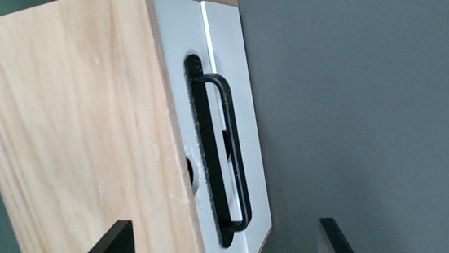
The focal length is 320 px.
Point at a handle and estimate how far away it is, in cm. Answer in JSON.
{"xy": [196, 79], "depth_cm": 29.8}
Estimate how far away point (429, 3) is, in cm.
35.9
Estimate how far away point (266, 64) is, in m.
0.440
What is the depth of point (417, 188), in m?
0.415
